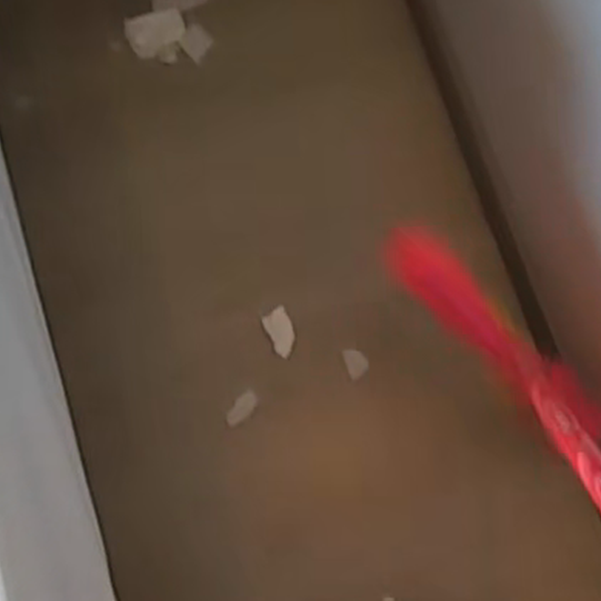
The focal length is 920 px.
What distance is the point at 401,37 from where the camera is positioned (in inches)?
53.86

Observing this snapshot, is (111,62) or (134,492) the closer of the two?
(134,492)

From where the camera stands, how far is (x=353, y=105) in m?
1.329

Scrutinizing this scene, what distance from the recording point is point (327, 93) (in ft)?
4.396

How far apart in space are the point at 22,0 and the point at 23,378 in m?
0.838

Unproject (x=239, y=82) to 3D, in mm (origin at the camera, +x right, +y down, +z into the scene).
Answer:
(-89, -317, 1346)

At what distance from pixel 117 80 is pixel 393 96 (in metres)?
0.399

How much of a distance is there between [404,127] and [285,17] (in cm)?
25.6

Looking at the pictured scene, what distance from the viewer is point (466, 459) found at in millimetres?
1243

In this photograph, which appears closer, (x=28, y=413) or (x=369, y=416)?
(x=28, y=413)

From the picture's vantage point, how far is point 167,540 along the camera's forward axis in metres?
1.120

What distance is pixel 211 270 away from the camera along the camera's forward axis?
1.251 metres

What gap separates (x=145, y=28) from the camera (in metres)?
1.379

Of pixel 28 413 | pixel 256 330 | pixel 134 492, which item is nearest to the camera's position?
pixel 28 413

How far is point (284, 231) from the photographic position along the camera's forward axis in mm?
1275

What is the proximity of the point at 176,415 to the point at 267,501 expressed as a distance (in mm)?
161

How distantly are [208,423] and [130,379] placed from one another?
0.116 metres

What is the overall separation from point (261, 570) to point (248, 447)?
157 millimetres

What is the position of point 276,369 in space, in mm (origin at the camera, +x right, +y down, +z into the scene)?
(-32, 92, 1232)

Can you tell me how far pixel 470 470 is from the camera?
4.080 feet

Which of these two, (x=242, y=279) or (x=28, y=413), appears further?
(x=242, y=279)

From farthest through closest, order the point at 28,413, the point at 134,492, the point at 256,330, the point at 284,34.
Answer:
the point at 284,34
the point at 256,330
the point at 134,492
the point at 28,413

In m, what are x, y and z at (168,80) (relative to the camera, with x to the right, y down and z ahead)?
(-0.192, -0.318, 1.342)
